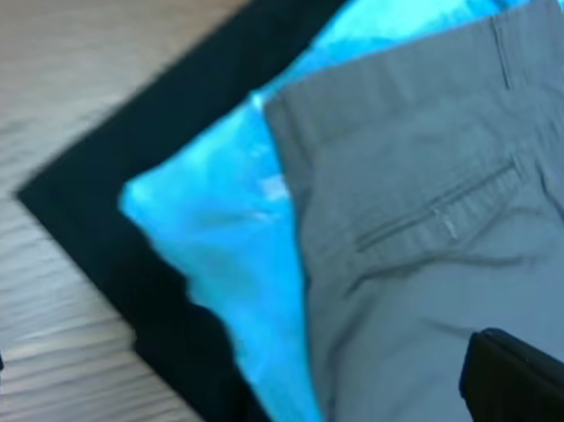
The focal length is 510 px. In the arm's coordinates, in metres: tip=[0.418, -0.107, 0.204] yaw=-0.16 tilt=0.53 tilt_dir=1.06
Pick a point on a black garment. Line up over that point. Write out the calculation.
Black garment: pixel (260, 39)
Going straight down, the gripper lands at: (164, 253)
Error right in the image ≈ 0.056 m
Error up in the image ≈ 0.128 m
Image right, in the arm's axes = (cos(yaw), sin(yaw)) = (cos(-0.16), sin(-0.16)) = (0.987, -0.159)
Image up, in the arm's axes = (-sin(yaw), cos(yaw)) = (0.159, 0.987)
Move = error right · image right + error up · image up = 0.056 · (0.987, -0.159) + 0.128 · (0.159, 0.987) = (0.076, 0.117) m
Target = tip + move = (0.418, -0.107) + (0.076, 0.117) = (0.494, 0.010) m
Length of the move = √(0.076² + 0.117²) = 0.140 m
Lined up before the move (within 0.02 m)? 0.140 ≥ 0.02, so no
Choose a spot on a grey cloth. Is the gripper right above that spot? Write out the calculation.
Grey cloth: pixel (486, 217)
Going straight down, the gripper lands at: (164, 253)
Error right in the image ≈ 0.197 m
Error up in the image ≈ 0.021 m
Image right, in the arm's axes = (cos(yaw), sin(yaw)) = (cos(-0.16), sin(-0.16)) = (0.987, -0.159)
Image up, in the arm's axes = (-sin(yaw), cos(yaw)) = (0.159, 0.987)
Move = error right · image right + error up · image up = 0.197 · (0.987, -0.159) + 0.021 · (0.159, 0.987) = (0.198, -0.011) m
Target = tip + move = (0.418, -0.107) + (0.198, -0.011) = (0.616, -0.118) m
Length of the move = √(0.198² + (-0.011)²) = 0.198 m
Lined up (within 0.02 m)? 0.198 ≥ 0.02, so no
